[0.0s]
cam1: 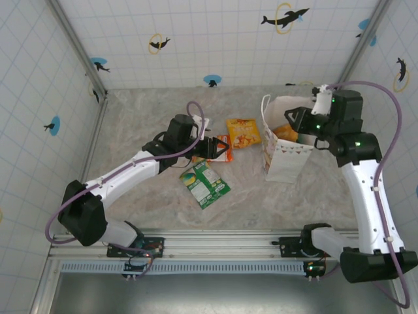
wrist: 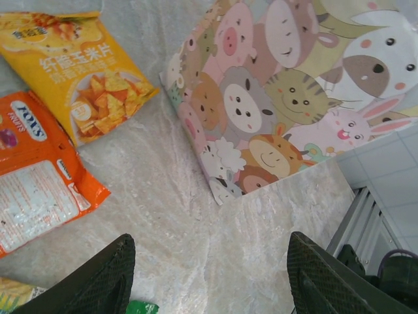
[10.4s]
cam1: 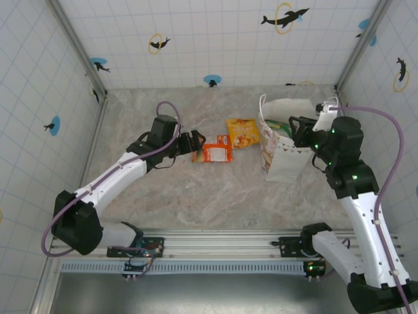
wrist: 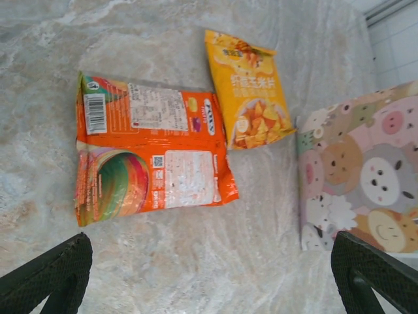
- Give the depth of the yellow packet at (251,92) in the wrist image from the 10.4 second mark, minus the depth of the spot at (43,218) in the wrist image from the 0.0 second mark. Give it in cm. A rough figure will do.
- 12 centimeters
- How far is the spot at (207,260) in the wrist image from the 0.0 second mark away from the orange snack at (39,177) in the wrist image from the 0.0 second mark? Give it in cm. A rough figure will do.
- 21 centimeters
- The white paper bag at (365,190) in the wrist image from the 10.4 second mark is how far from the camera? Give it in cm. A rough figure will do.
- 29 centimeters
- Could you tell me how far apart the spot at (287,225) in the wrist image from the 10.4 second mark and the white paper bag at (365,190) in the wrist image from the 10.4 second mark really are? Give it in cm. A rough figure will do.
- 12 centimeters
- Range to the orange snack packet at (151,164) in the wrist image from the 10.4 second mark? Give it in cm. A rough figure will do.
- 24 centimeters
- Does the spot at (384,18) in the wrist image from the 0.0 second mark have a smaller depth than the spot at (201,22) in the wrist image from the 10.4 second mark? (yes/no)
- yes
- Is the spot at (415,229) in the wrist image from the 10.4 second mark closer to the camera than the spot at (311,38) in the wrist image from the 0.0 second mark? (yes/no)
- no
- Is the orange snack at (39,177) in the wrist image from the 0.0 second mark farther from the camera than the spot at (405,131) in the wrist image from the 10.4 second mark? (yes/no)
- no
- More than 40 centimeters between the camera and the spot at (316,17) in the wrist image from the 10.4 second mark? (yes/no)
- yes
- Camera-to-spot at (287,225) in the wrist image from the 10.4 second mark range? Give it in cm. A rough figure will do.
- 37 centimeters
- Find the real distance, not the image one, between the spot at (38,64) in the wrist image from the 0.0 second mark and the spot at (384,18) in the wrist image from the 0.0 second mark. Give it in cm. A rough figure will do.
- 29 centimeters
